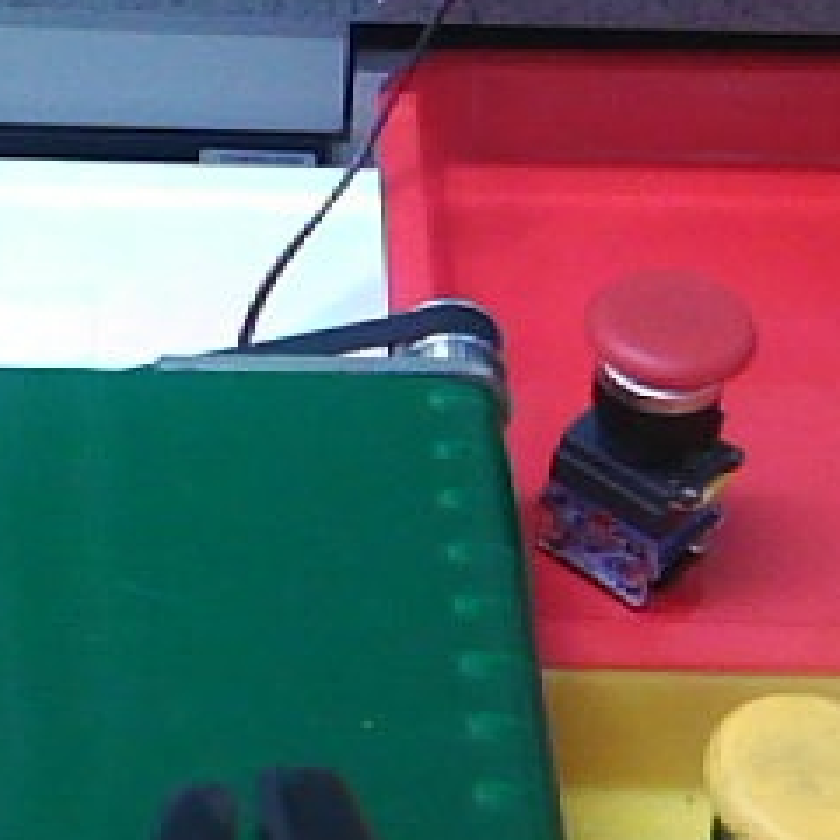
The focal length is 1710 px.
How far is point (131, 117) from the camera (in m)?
0.570
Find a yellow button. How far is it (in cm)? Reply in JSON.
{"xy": [820, 792], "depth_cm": 29.2}
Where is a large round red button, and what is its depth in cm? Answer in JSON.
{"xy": [673, 330], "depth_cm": 38.1}
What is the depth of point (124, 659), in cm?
32.5
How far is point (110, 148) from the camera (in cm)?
57.6
